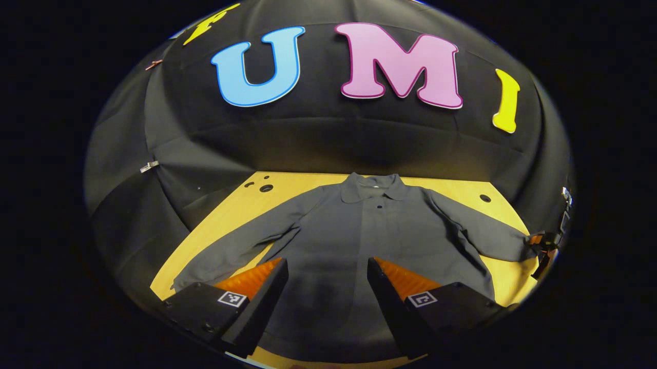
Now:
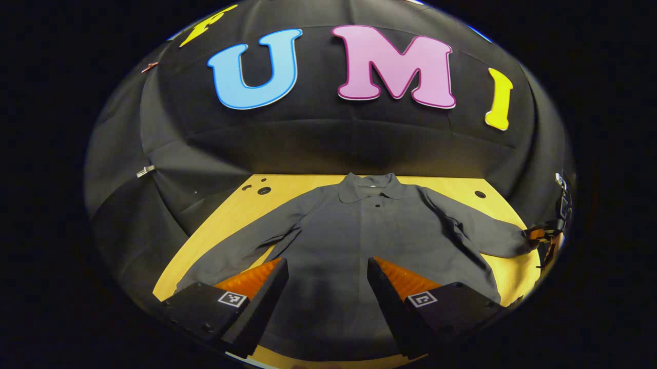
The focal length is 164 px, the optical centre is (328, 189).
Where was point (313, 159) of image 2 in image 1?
[316, 158]
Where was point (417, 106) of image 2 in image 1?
[422, 105]
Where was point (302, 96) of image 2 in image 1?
[305, 93]
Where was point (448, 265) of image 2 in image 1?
[448, 270]
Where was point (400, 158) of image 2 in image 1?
[404, 158]
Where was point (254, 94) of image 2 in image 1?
[257, 91]
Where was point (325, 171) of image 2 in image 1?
[328, 170]
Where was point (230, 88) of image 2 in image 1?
[233, 86]
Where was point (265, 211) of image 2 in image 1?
[266, 209]
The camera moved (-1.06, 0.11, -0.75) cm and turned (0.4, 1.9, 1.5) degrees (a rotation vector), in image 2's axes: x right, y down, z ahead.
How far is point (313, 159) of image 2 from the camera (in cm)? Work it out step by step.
Same point in image 1: (316, 158)
Lens distortion: small
Without the rotation = (316, 158) rotated by (-0.4, -1.9, -1.5) degrees = (310, 159)
Parallax in x = 310 - 313 = -3 px, too small to triangulate
Estimated depth ~ 58.1 cm
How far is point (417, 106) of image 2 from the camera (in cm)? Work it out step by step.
Same point in image 1: (422, 105)
Lens distortion: too large to triangulate
Estimated depth ~ 35.5 cm
